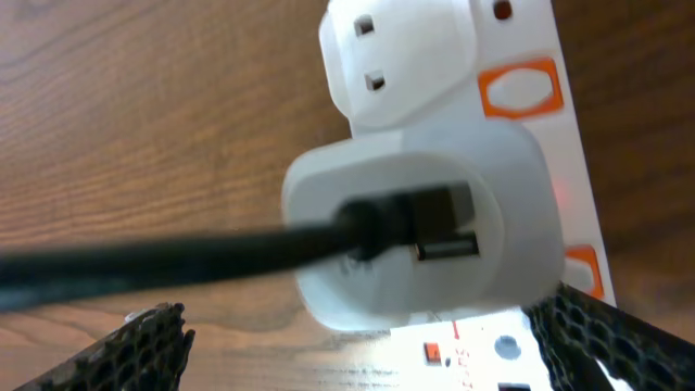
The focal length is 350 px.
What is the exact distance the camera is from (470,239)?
2.92 inches

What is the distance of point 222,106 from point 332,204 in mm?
119

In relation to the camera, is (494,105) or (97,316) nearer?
(494,105)

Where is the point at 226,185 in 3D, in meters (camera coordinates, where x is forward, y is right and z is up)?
(0.181, -0.060, 0.005)

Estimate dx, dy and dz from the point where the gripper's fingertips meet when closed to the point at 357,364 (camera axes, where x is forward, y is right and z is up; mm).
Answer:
(59, 6, -40)

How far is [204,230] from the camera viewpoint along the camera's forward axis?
18.9cm

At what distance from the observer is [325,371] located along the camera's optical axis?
0.161m

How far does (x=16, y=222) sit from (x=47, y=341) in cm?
9.6

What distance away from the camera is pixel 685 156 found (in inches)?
4.09

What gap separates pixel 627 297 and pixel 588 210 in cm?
3.8

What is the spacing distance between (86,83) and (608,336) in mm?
289

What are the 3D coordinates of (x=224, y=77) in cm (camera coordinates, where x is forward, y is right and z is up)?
(17.8, -6.1, 5.9)

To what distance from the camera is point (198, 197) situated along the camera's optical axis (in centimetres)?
19.0

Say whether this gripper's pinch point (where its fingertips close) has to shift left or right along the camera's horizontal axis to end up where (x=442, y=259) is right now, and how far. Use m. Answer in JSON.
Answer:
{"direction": "right", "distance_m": 0.022}

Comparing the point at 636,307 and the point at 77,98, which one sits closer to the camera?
the point at 636,307

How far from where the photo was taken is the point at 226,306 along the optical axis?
185 mm

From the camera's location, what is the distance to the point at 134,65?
8.14 inches

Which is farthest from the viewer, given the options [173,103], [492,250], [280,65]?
[173,103]

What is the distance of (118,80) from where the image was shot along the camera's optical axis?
21.3cm

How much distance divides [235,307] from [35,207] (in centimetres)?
19.8

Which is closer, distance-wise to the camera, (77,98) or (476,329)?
(476,329)

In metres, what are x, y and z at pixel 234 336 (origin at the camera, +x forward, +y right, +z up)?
(0.184, -0.058, -0.075)

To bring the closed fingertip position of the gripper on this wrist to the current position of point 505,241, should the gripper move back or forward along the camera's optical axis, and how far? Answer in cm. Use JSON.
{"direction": "back", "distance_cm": 2.3}

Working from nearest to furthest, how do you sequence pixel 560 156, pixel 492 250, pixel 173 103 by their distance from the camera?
1. pixel 492 250
2. pixel 560 156
3. pixel 173 103

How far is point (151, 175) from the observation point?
20.5cm

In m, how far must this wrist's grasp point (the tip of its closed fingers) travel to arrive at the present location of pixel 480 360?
0.046

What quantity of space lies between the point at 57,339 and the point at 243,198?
211 millimetres
